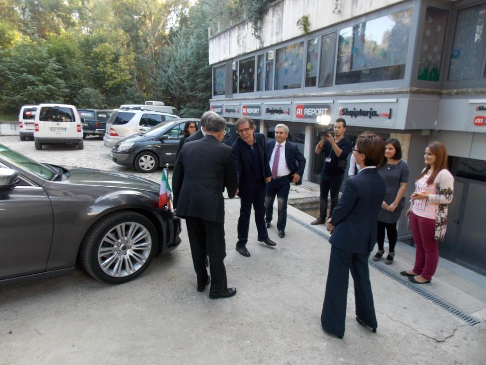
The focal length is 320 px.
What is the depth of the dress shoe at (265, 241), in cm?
461.7
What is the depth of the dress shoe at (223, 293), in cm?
318.0
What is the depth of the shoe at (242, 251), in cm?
429.7
